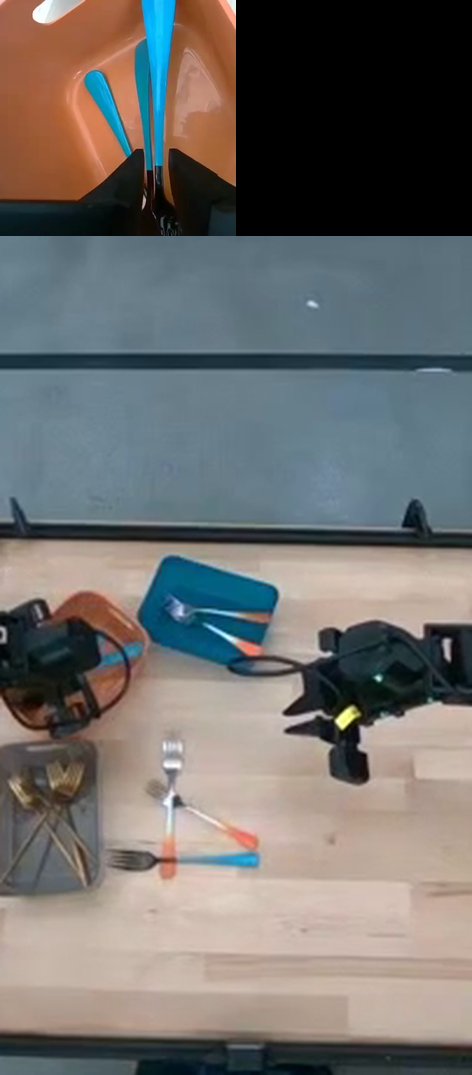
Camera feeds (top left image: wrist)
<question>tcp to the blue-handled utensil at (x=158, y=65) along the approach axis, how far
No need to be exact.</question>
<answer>3 cm.</answer>
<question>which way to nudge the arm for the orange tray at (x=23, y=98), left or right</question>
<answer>Left.</answer>
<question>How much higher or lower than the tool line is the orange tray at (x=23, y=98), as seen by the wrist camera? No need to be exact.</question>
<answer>Up: 2 cm.</answer>
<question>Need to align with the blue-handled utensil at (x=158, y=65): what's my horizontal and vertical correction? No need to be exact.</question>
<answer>Right: 0 cm; up: 4 cm.</answer>
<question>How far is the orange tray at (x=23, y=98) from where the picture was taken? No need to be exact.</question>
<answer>14 cm.</answer>
